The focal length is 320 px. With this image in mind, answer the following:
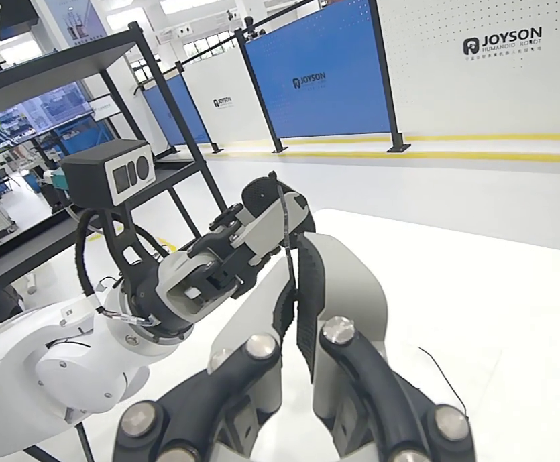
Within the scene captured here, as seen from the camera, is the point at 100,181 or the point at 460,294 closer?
the point at 100,181

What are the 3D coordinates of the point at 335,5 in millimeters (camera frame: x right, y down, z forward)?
(414, -1704, 2471)

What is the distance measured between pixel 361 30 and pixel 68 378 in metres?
2.793

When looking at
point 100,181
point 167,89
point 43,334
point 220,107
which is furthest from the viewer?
point 220,107

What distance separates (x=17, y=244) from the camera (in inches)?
35.30

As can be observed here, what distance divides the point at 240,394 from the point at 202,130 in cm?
495.7

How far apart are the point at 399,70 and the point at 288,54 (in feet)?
3.803

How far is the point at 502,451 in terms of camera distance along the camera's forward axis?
258mm

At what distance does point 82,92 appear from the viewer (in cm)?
326.4

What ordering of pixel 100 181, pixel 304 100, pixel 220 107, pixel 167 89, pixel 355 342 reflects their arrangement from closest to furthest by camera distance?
pixel 355 342
pixel 100 181
pixel 167 89
pixel 304 100
pixel 220 107

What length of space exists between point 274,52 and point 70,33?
217.2cm

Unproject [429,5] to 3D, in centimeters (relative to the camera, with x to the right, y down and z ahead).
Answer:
(92.6, -140.4, 195.6)

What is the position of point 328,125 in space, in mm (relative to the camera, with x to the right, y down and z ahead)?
(457, -970, 3146)

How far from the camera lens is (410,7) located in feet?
6.719

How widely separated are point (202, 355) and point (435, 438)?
49.0cm

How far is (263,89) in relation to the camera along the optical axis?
349.8 cm

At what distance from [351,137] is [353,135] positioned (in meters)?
0.040

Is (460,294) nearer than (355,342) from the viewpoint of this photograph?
No

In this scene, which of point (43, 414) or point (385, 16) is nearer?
point (43, 414)

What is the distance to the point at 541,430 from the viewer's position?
258 millimetres

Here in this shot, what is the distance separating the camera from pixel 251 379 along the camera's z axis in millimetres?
79

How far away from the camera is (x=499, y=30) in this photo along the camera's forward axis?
5.740 ft

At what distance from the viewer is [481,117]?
2.076 m
